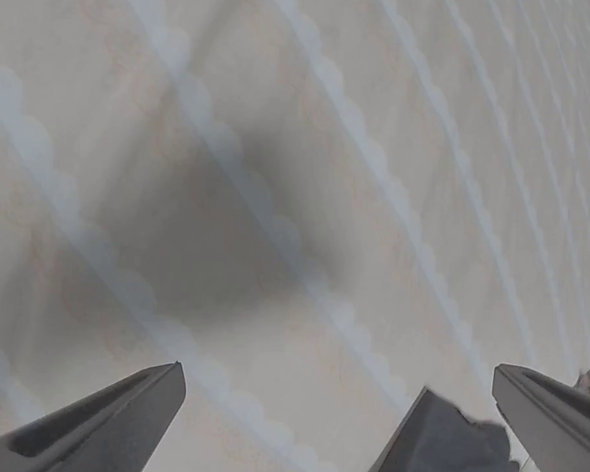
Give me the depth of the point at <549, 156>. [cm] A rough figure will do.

~32 cm.

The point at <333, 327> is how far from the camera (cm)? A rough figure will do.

~20 cm.

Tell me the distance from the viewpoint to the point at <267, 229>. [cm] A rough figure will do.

~18 cm.

